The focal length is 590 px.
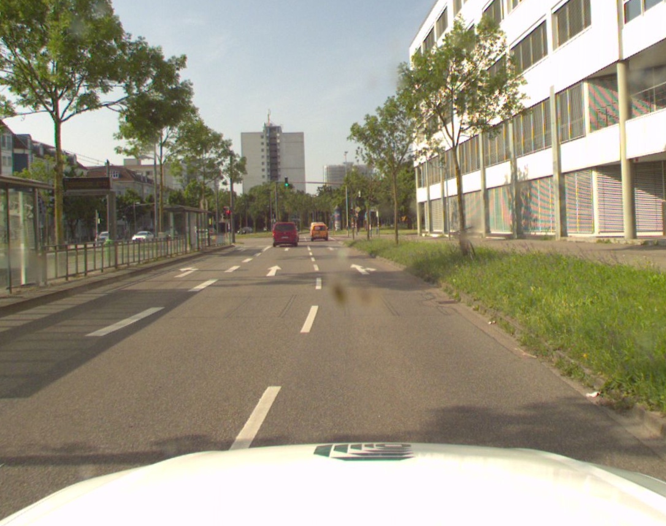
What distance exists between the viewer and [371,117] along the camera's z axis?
31363 mm

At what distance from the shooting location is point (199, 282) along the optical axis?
16.9m

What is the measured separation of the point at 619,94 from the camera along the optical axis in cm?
2035

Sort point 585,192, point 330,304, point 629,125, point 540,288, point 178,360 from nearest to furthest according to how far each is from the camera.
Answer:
point 178,360 → point 540,288 → point 330,304 → point 629,125 → point 585,192

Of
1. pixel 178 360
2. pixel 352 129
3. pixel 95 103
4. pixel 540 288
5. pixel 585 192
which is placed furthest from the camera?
pixel 352 129

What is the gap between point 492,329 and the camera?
8578mm

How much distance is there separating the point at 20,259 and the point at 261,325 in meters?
8.04

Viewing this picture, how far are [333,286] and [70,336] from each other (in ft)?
25.2

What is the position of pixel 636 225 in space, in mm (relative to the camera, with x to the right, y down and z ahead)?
(10756, -1338, 20548)

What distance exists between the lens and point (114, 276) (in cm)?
1773

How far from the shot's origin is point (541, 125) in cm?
2847

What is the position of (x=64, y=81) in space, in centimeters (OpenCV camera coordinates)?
(-746, -502, 1656)

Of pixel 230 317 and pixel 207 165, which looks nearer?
pixel 230 317

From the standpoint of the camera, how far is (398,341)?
7.87m

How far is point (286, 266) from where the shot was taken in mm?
22681

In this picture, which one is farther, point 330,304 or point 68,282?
point 68,282

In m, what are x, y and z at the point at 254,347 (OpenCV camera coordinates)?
(-0.99, 1.06, 7.81)

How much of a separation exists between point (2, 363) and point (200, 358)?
2.20 m

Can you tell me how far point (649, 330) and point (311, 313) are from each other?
5.67m

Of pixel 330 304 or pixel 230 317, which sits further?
pixel 330 304

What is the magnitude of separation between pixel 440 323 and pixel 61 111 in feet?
43.2

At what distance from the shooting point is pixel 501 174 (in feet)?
110

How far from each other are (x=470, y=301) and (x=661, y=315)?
4.51 m
